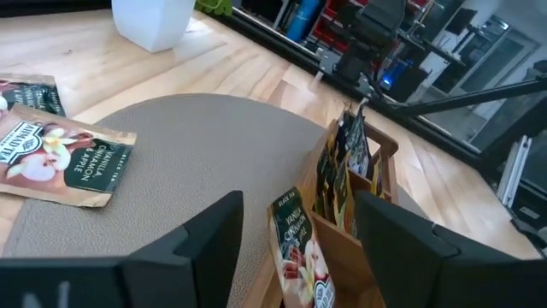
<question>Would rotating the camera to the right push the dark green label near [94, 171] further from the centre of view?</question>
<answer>Yes.</answer>
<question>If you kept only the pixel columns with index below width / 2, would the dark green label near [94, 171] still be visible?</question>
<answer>Yes.</answer>
